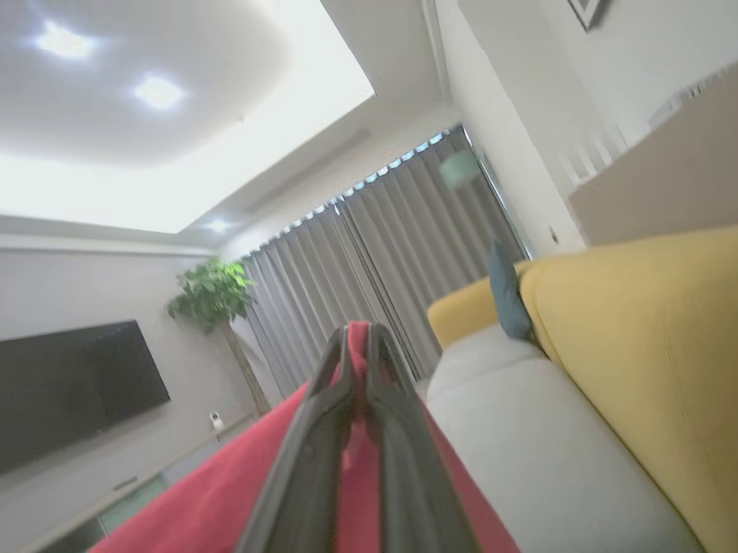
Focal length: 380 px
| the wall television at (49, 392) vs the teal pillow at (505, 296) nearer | the teal pillow |
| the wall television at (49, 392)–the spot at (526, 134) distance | 2.99 metres |
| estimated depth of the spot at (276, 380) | 4.38 metres |
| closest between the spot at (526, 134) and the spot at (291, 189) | the spot at (526, 134) |
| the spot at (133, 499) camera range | 2.02 metres |
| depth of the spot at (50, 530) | 1.87 metres |
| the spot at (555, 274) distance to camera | 1.18 metres |
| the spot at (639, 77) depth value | 1.28 metres |
